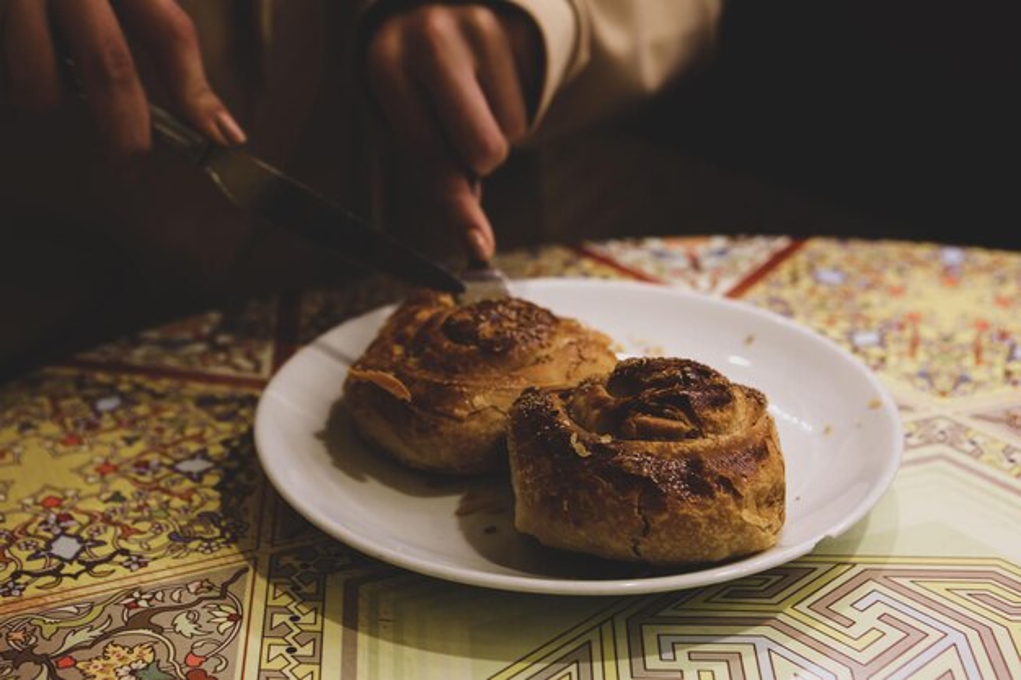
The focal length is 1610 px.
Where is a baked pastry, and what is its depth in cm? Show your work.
Pixel: (649, 463)
Edge pixels: (512, 457), (783, 473)
Size in pixels = √((783 − 512)² + (473 − 457)²) = 271 px
Actual size ≈ 7.8 cm
Distance = focal length × actual size / size in pixels = 1610 × 7.8 / 271 = 46.3 cm
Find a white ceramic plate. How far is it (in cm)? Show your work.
Pixel: (480, 509)
Edge pixels: (269, 475), (896, 411)
Size in pixels = √((896 − 269)² + (475 − 411)²) = 630 px
Actual size ≈ 20.6 cm
Distance = focal length × actual size / size in pixels = 1610 × 20.6 / 630 = 52.6 cm
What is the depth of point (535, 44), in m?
0.66
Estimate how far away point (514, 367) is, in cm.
52.5
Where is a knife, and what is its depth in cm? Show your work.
Pixel: (284, 198)
Edge pixels: (59, 61), (460, 292)
Size in pixels = √((460 − 59)² + (292 − 61)²) = 463 px
Actual size ≈ 16.3 cm
Distance = focal length × actual size / size in pixels = 1610 × 16.3 / 463 = 56.7 cm
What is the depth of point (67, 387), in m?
0.59
